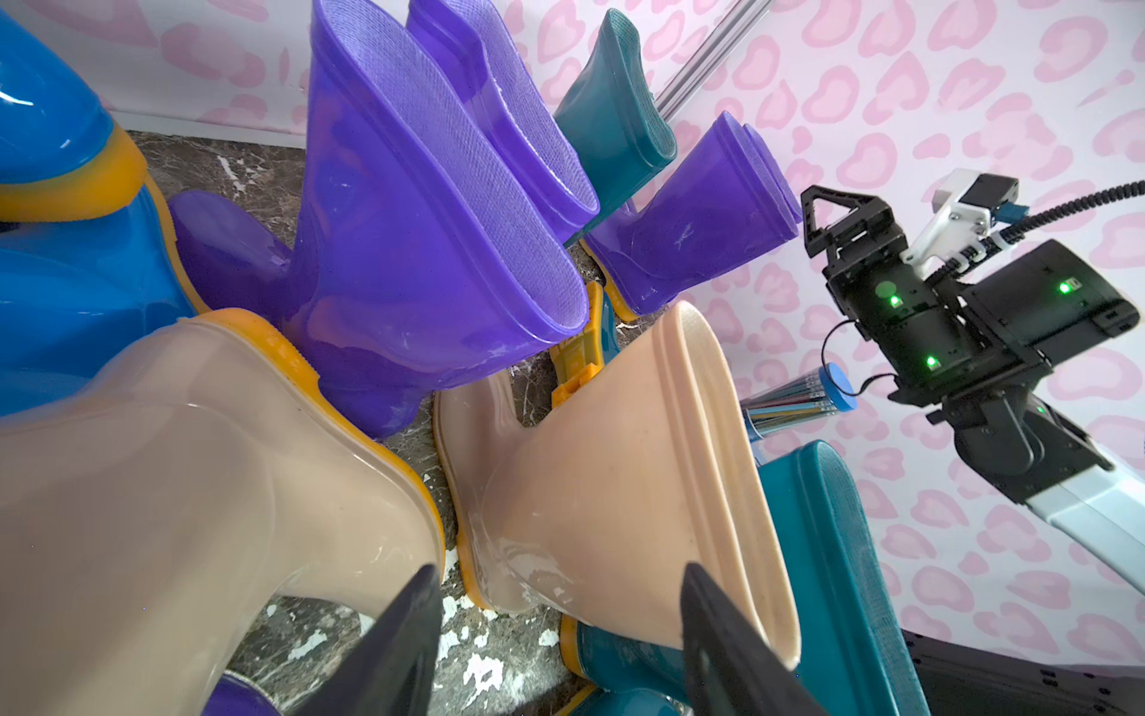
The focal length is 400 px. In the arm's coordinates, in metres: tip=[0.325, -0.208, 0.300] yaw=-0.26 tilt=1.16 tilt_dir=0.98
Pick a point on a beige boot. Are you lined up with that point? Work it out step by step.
Beige boot: at (192, 488)
Spot straight below the gripper: (325, 620)
Gap right in the picture ≈ -0.088 m
Gap up in the picture ≈ 0.038 m
Picture right, in the arm's axes = (cos(yaw), sin(yaw)) = (cos(-0.26), sin(-0.26)) = (0.966, -0.257)
Picture up, in the arm's axes = (-sin(yaw), cos(yaw)) = (0.257, 0.966)
Move = gap right · picture right + gap up · picture up = -0.088 · (0.966, -0.257) + 0.038 · (0.257, 0.966) = (-0.075, 0.059) m
Goal = tip + move = (0.325, -0.208) + (-0.075, 0.059) = (0.250, -0.149) m
Distance to move = √((-0.075)² + 0.059²) = 0.095 m
Lined up (within 0.02 m)? 0.095 ≥ 0.02, so no
